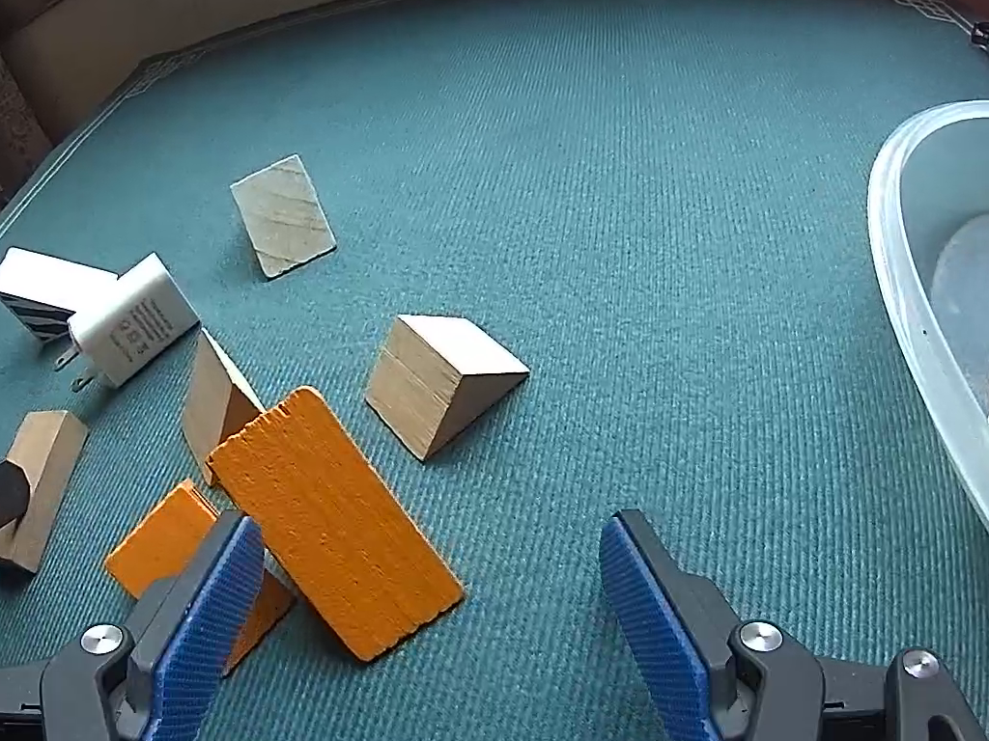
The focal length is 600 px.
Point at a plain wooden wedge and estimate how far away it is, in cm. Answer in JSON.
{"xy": [442, 383], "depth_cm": 15.0}
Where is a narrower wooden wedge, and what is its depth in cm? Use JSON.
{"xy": [220, 402], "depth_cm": 15.7}
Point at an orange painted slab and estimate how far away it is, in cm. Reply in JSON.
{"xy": [336, 523], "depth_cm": 12.3}
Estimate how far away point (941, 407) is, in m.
0.089
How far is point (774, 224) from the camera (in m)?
0.175
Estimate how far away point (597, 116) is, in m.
0.239
